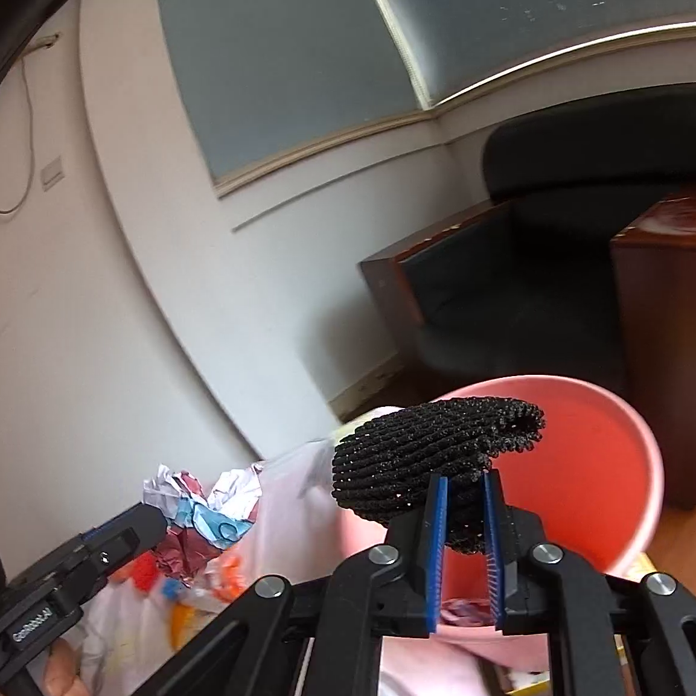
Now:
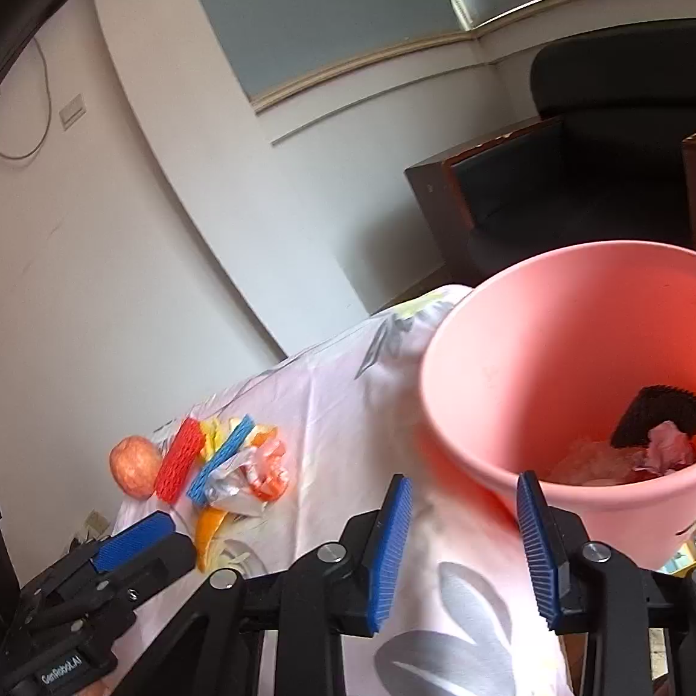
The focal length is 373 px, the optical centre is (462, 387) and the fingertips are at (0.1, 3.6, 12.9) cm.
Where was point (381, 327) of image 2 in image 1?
[319, 452]
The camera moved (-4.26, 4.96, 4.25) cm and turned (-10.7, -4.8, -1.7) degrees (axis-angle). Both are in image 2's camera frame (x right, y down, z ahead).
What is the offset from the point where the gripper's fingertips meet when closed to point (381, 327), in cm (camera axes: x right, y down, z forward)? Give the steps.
Match in image 1: (319, 452)
Lens distortion: too large to triangulate
Depth by eye ≈ 34.3 cm
Right of the camera ≈ -7.7 cm
Down from the camera ≈ -5.7 cm
Offset = (right, down, depth) − fingertips = (-7.7, -5.7, 34.3) − (0.1, 3.6, 12.9) = (-7.8, -9.3, 21.4) cm
Is that point where the fingertips would close? no
